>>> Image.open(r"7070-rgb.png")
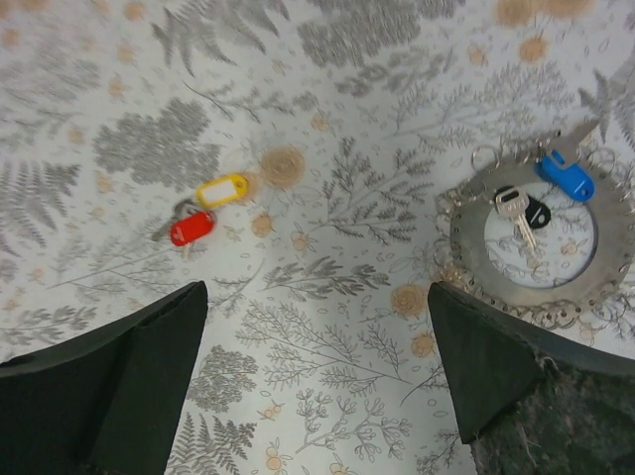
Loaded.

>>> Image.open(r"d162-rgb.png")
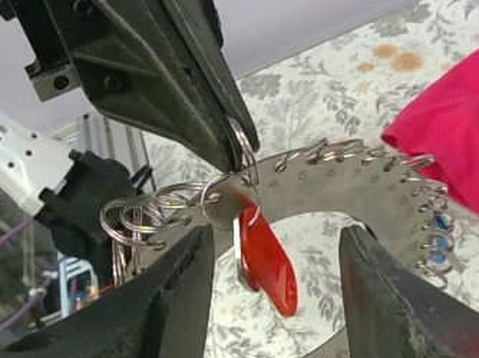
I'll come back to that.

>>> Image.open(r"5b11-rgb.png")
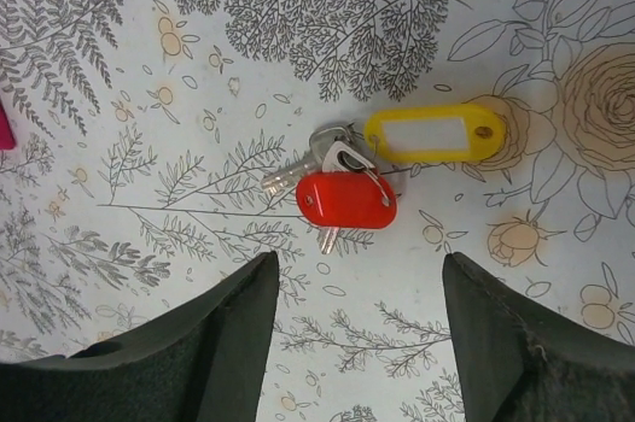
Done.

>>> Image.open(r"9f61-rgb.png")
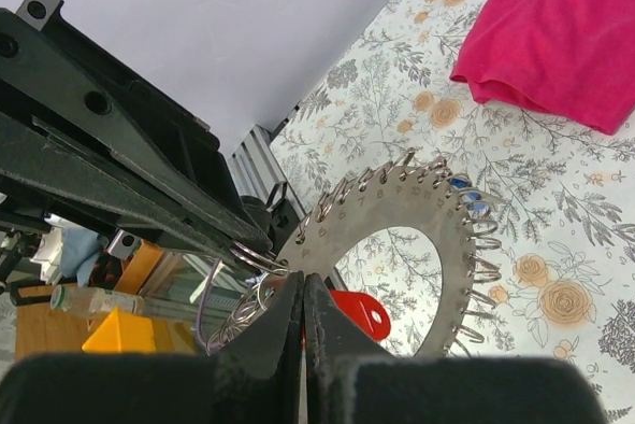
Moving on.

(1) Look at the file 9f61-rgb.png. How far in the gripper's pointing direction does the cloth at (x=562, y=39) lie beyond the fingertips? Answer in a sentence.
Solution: Along where the gripper points, the separation between its tips and the cloth at (x=562, y=39) is 326 millimeters.
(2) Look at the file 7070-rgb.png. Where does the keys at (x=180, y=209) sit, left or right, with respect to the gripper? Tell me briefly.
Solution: The keys at (x=180, y=209) are positioned to the gripper's left.
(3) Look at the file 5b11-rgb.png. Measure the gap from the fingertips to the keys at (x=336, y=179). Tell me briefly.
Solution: Distance from the fingertips to the keys at (x=336, y=179): 42 millimeters.
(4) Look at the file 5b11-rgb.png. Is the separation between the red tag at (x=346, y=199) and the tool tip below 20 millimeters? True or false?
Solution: False
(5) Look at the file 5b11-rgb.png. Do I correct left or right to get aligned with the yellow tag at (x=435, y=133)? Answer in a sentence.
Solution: With respect to the fingers, the yellow tag at (x=435, y=133) is located on the right.
